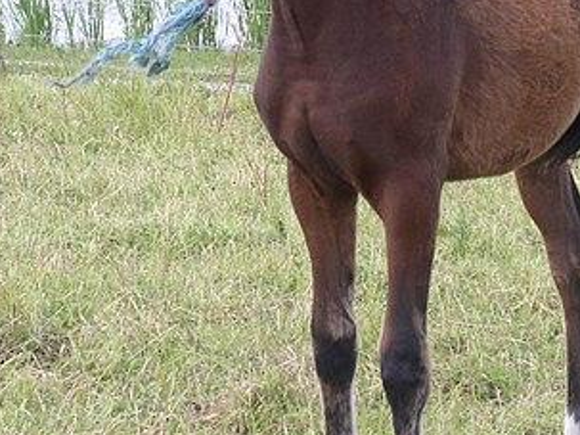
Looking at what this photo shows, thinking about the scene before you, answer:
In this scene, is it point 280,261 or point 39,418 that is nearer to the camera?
point 39,418

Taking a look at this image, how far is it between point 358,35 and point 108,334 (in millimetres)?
2301

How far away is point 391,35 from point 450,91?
0.73 feet

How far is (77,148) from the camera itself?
9.14 m

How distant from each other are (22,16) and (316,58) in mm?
10615

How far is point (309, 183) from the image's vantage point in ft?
14.2

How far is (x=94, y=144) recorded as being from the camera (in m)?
9.36

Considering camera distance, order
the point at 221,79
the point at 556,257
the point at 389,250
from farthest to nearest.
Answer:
the point at 221,79 > the point at 556,257 > the point at 389,250

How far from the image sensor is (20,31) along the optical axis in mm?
14421

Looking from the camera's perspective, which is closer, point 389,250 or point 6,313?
point 389,250

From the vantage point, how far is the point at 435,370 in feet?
19.5

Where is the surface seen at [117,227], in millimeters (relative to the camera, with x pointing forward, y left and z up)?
(7542, 780, -43)

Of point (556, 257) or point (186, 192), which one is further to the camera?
point (186, 192)

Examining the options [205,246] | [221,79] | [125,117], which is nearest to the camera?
[205,246]

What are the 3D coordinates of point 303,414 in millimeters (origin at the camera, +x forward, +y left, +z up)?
(5479, -44, -646)

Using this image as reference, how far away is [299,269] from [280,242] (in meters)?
0.45

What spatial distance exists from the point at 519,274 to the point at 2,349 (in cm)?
222

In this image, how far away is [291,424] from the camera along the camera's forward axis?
17.8ft

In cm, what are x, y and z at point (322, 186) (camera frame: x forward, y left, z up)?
(432, -8, 8)

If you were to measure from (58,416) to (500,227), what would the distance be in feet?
9.89

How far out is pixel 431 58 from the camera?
13.9 feet

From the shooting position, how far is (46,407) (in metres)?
5.49

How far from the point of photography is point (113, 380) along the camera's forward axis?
5.74 meters
